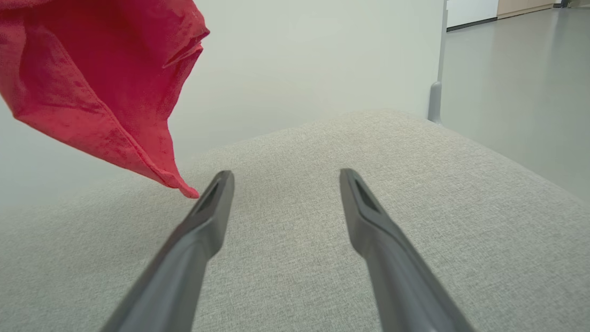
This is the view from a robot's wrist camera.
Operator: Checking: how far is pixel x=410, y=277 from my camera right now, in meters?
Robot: 0.067 m
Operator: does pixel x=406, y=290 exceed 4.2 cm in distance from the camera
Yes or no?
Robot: yes
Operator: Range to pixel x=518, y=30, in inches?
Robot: 87.8 in
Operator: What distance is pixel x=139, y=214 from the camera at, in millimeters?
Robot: 328 mm
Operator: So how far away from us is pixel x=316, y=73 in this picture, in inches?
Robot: 31.5 in
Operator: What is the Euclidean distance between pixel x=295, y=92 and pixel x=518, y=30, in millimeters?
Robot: 2524 mm
